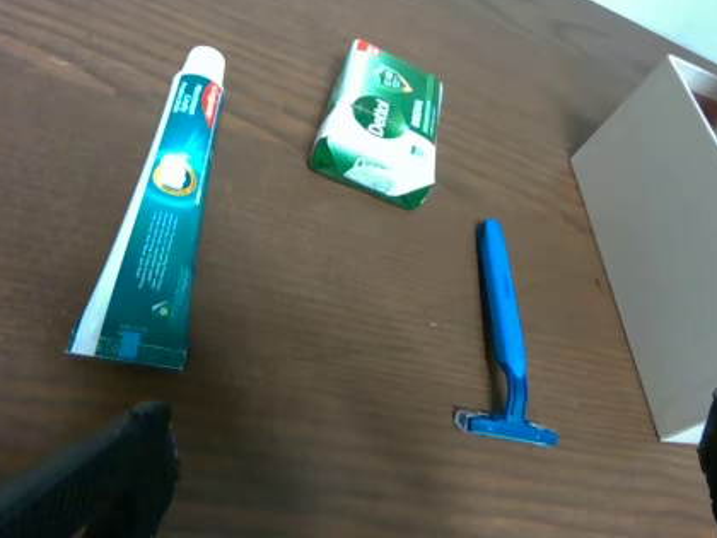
If the green soap packet at x=376, y=142 tows the razor at x=504, y=426 behind it, which way is the pair heading in the image, left or right?
[A] left
[B] right
-> A
In a mirror-image copy of the picture, is the razor at x=504, y=426 farther left than the green soap packet at x=376, y=142?
[A] no
[B] yes
-> B
